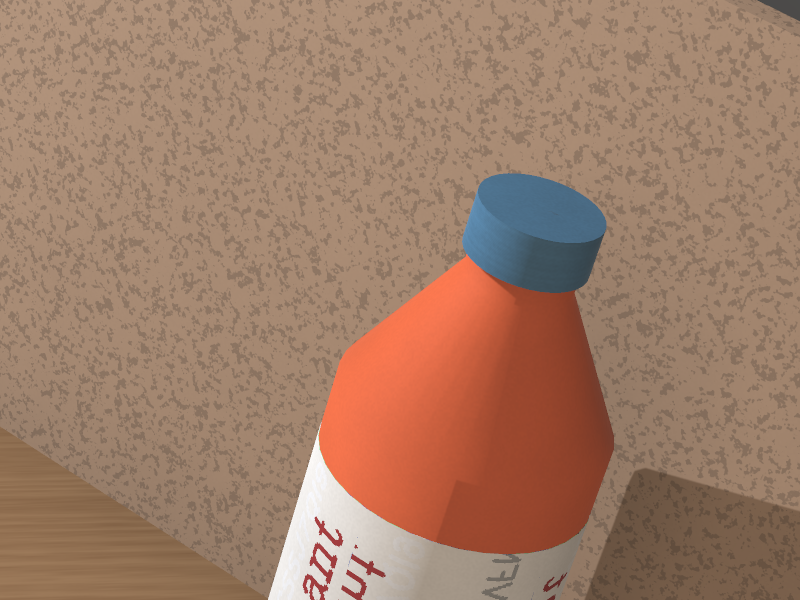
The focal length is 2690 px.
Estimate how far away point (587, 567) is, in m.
0.689
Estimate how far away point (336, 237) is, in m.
0.701
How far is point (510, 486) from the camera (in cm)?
59.9
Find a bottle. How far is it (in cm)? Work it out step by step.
Position in the image: (464, 423)
Edges: (338, 368), (613, 450)
Apparent size = √((613 − 338)² + (450 − 368)²) = 287 px
Actual size ≈ 6.6 cm
Depth = focal length × actual size / apparent size = 2690 × 6.6 / 287 = 61.9 cm
